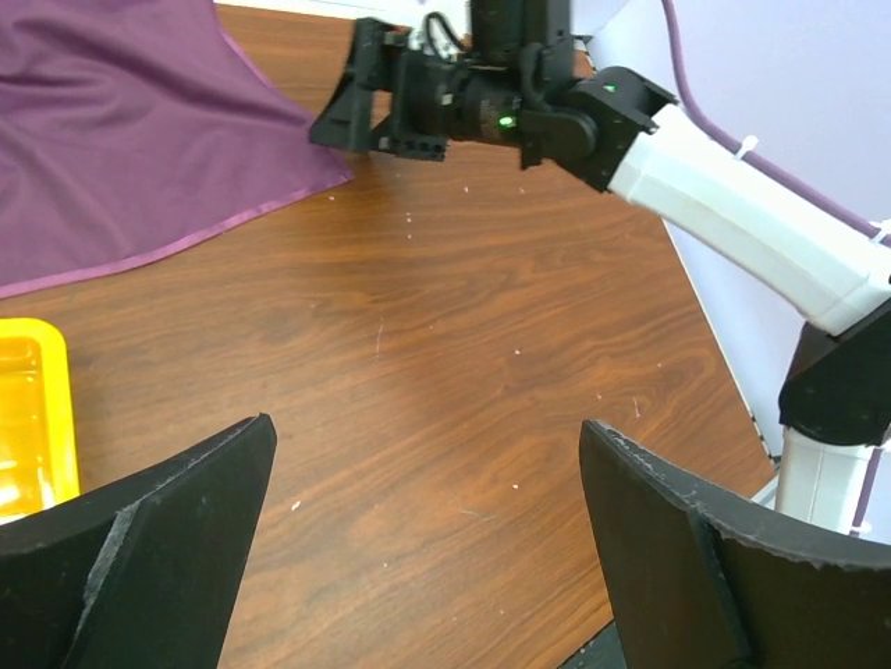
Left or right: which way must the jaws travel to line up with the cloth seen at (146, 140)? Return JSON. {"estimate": "left"}
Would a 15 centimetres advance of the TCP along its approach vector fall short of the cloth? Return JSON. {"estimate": true}
